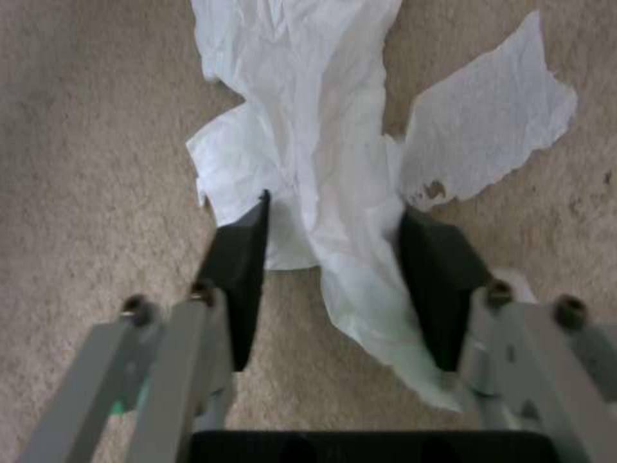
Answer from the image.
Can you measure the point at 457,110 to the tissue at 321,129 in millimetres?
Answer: ~69 mm
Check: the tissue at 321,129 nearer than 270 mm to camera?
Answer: yep
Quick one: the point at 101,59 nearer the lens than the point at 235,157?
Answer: nope
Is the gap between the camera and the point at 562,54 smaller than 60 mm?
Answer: nope
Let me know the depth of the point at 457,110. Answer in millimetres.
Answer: ~143 mm
